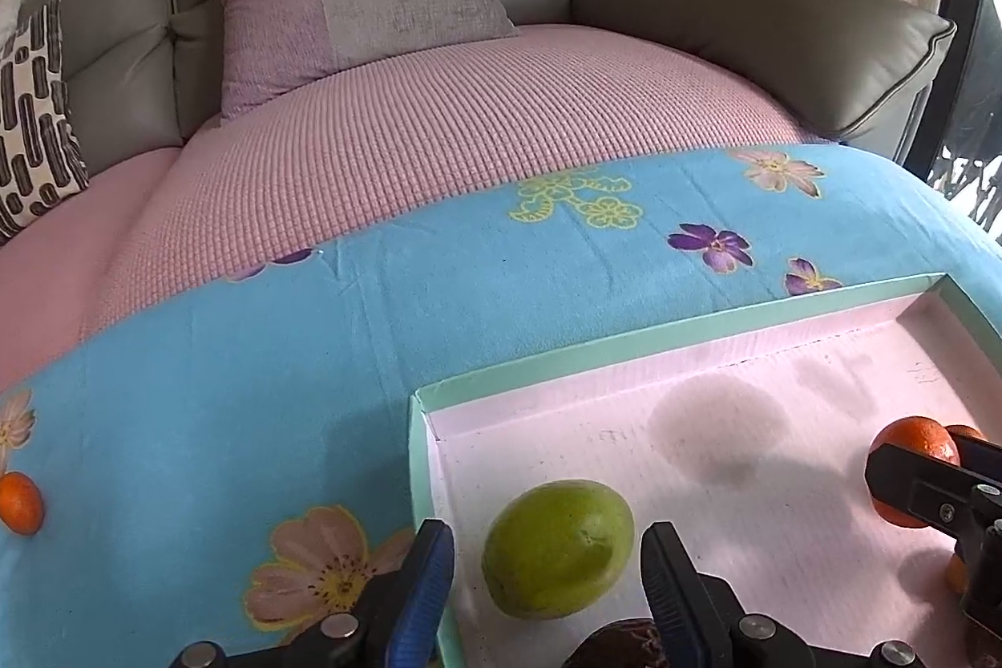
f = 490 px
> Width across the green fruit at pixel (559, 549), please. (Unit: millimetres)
45 millimetres
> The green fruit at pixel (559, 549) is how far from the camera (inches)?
4.9 inches
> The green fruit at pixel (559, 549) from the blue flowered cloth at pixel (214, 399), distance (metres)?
0.189 metres
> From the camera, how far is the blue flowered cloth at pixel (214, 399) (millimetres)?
204 millimetres
